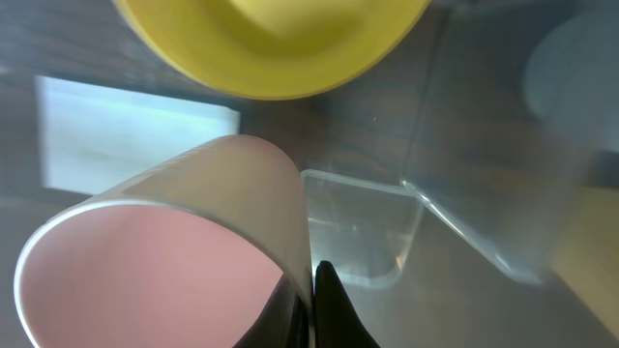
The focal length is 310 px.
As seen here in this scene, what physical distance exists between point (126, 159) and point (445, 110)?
19.3 centimetres

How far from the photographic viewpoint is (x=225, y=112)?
18.2 cm

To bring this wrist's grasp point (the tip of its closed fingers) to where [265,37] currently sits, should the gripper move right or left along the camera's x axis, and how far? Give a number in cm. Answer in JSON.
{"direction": "left", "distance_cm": 1.9}

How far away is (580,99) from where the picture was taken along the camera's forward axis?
169 millimetres

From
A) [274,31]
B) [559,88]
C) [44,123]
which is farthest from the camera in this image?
[44,123]

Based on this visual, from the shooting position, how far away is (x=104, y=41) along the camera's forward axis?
0.175m

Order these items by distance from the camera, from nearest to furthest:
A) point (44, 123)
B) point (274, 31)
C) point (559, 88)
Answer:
point (274, 31) < point (559, 88) < point (44, 123)

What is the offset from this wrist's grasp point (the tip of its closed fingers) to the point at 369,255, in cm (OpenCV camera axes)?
(4.1, 1.9, 10.9)

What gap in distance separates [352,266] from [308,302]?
14.2 cm

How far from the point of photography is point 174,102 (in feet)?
0.596

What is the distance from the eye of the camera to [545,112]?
172 mm

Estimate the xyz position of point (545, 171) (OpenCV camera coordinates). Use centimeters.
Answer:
(13.9, -0.1, 18.1)

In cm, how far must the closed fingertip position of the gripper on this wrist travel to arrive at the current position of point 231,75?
7.9

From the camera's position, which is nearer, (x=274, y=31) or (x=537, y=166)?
(x=274, y=31)

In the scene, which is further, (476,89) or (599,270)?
(599,270)

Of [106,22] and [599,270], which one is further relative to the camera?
[599,270]

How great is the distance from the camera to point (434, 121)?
178 millimetres

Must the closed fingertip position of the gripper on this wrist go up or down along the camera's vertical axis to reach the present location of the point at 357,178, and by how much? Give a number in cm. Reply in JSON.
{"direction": "up", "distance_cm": 3.1}

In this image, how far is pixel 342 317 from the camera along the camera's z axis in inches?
2.49

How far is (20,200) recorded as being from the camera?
21.0 centimetres

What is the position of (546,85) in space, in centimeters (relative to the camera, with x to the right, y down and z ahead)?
(13.0, -4.7, 16.8)

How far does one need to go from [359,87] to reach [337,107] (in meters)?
0.016

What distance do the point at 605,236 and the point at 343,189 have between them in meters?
0.162

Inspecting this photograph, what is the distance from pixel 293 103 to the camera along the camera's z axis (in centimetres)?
17.9

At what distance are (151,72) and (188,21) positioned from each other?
69 millimetres

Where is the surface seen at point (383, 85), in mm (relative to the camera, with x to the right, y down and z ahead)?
(42, -48, 173)

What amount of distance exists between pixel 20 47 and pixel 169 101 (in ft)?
0.299
